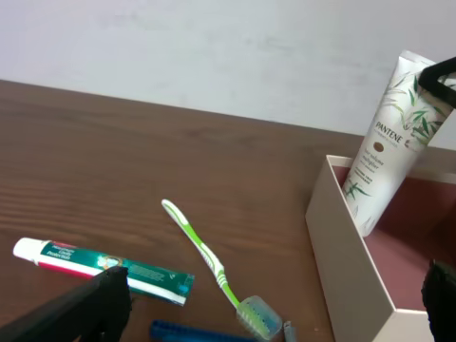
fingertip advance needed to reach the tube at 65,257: 0.123 m.
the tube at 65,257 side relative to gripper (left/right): Left.
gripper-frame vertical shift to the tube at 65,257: 0.102 m down.
